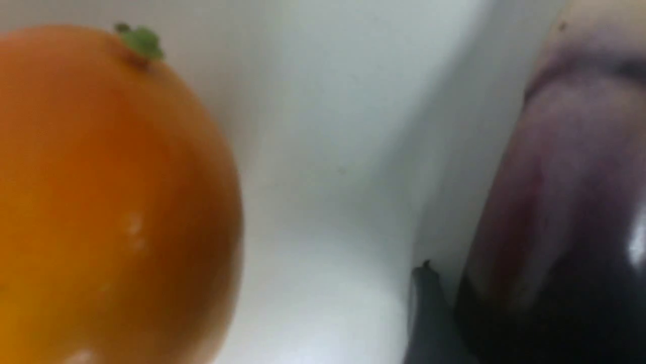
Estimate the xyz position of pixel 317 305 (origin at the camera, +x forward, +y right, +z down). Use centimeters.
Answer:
(13.2, -0.4, 3.3)

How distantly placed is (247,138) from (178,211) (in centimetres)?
4.3

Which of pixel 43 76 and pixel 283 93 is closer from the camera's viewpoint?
pixel 43 76

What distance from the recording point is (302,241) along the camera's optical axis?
12.4 centimetres

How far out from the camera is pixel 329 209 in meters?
0.120

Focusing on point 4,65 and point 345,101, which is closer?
point 4,65

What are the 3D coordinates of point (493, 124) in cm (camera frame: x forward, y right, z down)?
(11.0, 3.9, -1.6)

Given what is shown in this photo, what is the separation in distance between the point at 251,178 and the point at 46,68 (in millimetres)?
55

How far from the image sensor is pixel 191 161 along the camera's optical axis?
0.255 ft

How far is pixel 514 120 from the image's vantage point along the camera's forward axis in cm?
11.0

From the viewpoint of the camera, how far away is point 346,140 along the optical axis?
0.370ft

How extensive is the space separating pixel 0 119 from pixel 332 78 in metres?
0.065

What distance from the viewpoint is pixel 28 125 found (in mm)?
65

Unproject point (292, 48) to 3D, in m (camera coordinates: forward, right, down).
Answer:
(0.105, -0.009, -0.032)

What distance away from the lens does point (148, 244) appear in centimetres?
7.0

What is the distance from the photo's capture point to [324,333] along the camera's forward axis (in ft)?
0.443

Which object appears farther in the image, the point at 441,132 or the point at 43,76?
the point at 441,132

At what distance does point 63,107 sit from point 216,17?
0.152 ft

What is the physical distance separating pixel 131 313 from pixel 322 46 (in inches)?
2.68

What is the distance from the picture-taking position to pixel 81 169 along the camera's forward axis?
66 millimetres
